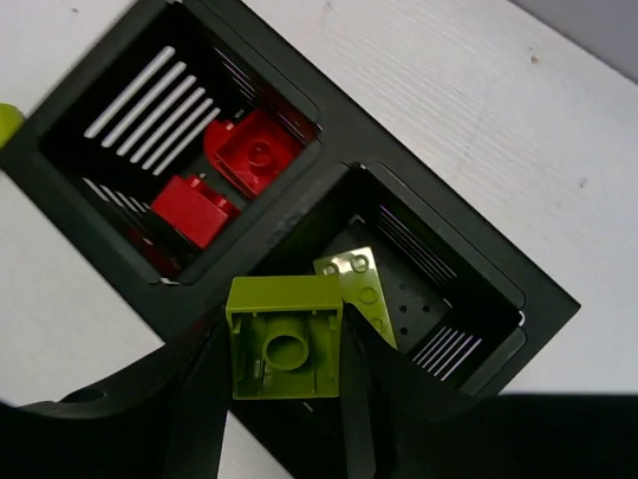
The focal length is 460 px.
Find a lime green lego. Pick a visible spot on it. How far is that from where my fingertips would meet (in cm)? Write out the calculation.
Where the fingertips would meet: at (287, 312), depth ≈ 14.9 cm
Lime green lego: at (285, 318), depth ≈ 13.4 cm
Forward = object depth - fingertip depth = 13.4 - 14.9 = -1.5 cm
Right of the fingertips ≈ 0.0 cm
Down from the fingertips ≈ 0.0 cm
Distance = √(forward² + right² + down²) = √((-1.5)² + 0.0² + 0.0²) = 1.5 cm
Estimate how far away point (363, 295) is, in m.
0.21
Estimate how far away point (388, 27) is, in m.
0.29
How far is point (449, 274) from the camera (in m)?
0.19
